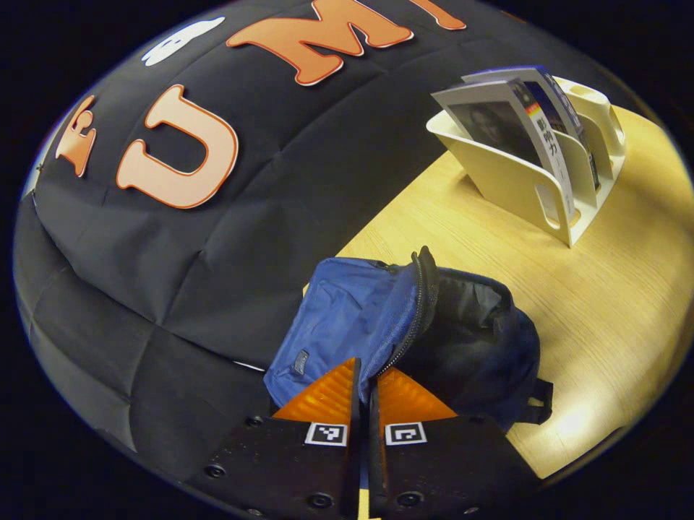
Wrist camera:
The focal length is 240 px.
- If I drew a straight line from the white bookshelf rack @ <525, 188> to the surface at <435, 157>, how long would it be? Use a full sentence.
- From the white bookshelf rack @ <525, 188> to the surface at <435, 157> it is 417 millimeters.
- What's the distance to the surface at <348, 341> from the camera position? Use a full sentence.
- Measured from the camera, the surface at <348, 341> is 321 millimeters away.
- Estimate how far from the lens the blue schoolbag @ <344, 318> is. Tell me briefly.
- The camera depth at the blue schoolbag @ <344, 318> is 353 millimeters.
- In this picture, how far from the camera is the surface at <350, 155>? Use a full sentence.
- Looking through the camera, the surface at <350, 155> is about 506 millimeters away.
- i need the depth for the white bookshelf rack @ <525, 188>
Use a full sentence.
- From where the picture was taken, the white bookshelf rack @ <525, 188> is about 212 millimeters away.
